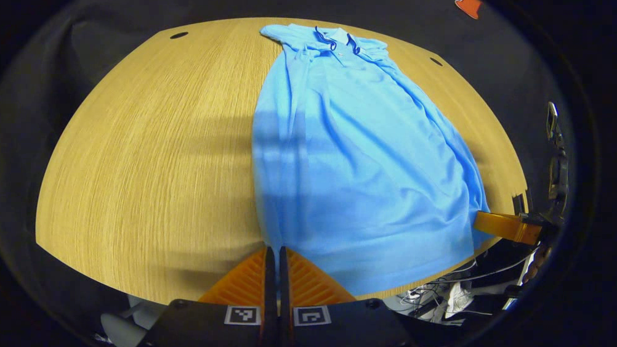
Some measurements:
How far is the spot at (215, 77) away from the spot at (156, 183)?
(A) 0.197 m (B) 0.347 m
(A) 0.197 m
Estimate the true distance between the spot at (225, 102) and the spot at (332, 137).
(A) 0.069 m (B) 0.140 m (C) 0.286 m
(B) 0.140 m
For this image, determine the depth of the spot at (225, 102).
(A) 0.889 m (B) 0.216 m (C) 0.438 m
(B) 0.216 m
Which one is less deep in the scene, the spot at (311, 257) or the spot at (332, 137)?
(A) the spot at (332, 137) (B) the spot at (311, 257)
(B) the spot at (311, 257)
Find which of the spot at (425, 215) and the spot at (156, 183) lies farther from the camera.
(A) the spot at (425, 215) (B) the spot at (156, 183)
(A) the spot at (425, 215)
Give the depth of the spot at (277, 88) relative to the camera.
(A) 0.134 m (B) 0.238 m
(B) 0.238 m
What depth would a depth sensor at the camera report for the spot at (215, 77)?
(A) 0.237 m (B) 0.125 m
(A) 0.237 m
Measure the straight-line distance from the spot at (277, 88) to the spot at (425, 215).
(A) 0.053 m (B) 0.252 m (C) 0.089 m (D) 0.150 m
(B) 0.252 m
